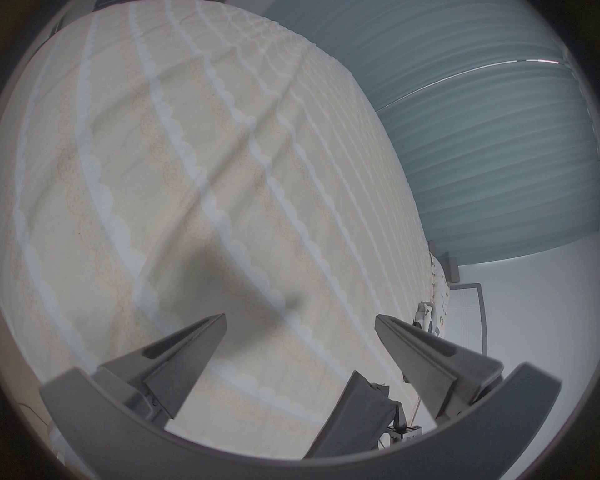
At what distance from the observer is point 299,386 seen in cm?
14.6

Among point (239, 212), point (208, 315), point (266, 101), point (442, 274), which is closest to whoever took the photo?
point (208, 315)

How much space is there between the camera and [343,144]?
31.6cm

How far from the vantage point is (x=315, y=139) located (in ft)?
0.789

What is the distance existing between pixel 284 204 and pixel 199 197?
0.291 ft

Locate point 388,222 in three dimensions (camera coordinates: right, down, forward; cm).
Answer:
(25.2, -4.9, 42.2)

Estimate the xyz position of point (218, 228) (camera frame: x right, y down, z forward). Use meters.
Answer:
(-0.065, -0.010, 0.122)

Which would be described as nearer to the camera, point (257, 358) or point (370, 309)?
point (257, 358)

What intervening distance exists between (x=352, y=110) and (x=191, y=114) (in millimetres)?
526

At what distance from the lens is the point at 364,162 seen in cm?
37.6

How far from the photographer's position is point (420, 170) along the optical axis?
1.099m

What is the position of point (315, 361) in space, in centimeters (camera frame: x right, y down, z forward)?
(2.0, 14.7, 16.8)

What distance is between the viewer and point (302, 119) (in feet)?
0.740

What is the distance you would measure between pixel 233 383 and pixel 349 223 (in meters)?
0.260

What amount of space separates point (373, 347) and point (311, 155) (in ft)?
1.199

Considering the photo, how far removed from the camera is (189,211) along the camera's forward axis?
0.349ft

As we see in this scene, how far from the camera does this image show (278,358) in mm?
138

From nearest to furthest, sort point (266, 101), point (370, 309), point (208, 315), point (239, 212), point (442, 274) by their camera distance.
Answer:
point (208, 315)
point (239, 212)
point (266, 101)
point (370, 309)
point (442, 274)

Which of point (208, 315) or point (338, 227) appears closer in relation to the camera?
point (208, 315)

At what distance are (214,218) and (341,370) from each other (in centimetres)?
26.0

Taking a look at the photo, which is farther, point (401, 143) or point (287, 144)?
point (401, 143)

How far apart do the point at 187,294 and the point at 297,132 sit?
0.238 m

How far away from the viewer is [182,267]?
0.098 meters
